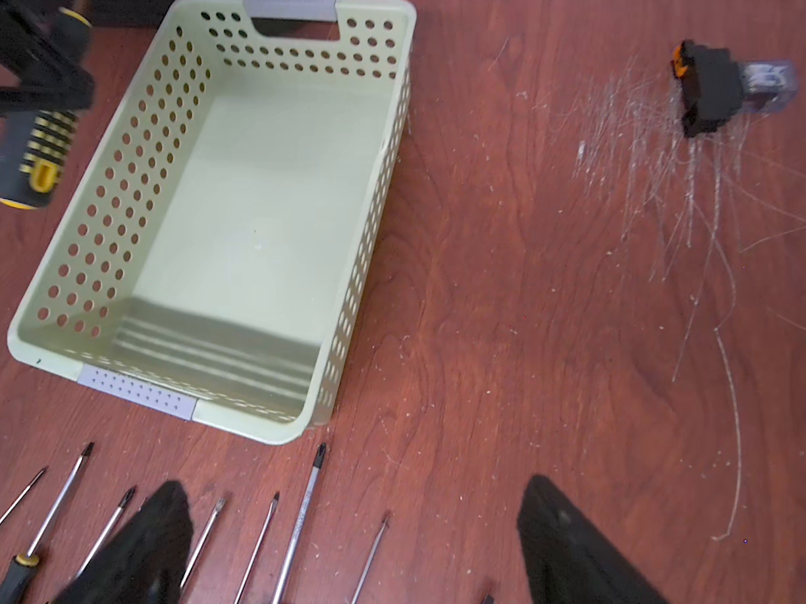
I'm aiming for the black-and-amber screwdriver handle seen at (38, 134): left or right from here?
left
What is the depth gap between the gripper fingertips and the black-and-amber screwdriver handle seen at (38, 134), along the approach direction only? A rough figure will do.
17 cm
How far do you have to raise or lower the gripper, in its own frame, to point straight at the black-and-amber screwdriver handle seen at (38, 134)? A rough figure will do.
up by 4 cm
